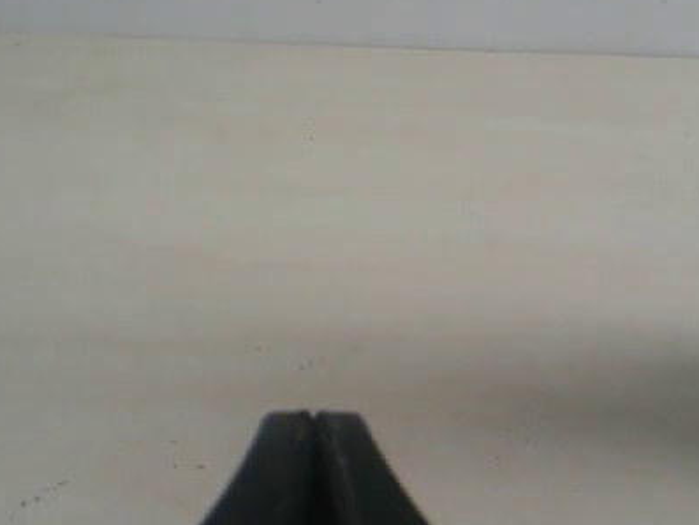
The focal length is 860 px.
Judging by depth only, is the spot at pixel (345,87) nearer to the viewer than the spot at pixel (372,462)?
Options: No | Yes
No
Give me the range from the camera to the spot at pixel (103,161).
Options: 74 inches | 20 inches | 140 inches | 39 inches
20 inches
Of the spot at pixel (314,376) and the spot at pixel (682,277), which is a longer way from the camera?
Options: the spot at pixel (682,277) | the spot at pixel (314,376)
the spot at pixel (682,277)
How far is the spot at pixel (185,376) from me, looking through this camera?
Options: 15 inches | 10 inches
15 inches
